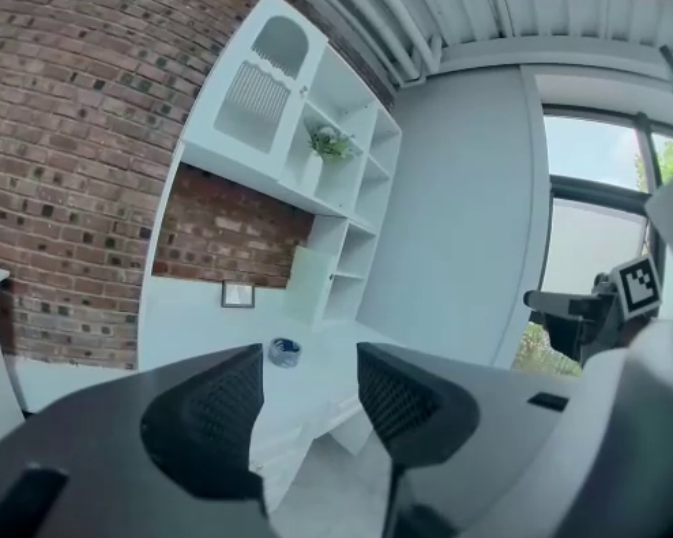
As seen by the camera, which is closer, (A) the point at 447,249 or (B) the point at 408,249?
(A) the point at 447,249

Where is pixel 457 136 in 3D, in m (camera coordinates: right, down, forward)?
(0.892, -0.904, 1.200)

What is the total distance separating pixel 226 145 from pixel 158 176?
0.384 meters

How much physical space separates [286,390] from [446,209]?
132.3 centimetres

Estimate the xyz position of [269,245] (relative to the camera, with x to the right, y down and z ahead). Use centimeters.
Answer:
(-34.4, -11.5, 100.8)

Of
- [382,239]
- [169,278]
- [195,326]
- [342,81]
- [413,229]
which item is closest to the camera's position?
[195,326]

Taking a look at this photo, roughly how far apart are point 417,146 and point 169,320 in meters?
1.827

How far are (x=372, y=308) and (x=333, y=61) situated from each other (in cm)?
148.5

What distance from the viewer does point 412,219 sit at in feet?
4.538

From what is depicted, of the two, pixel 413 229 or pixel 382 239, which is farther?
pixel 382 239

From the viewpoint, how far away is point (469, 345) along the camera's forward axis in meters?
1.083

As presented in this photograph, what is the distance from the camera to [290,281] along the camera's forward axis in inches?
40.51

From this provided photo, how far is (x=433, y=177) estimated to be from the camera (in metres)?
1.302

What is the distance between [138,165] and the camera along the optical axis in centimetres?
47.9

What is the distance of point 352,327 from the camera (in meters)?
1.076

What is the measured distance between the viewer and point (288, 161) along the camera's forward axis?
32.14 inches

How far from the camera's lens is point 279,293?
1029 mm

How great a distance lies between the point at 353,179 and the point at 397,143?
49.1 centimetres

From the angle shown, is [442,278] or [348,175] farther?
[442,278]

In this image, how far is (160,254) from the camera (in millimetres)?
635

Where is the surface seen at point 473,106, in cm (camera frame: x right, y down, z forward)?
(106.1, -114.2, 111.7)

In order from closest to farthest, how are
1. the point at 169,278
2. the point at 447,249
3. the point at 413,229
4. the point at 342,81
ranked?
1. the point at 169,278
2. the point at 342,81
3. the point at 447,249
4. the point at 413,229

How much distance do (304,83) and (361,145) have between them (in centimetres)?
42.4
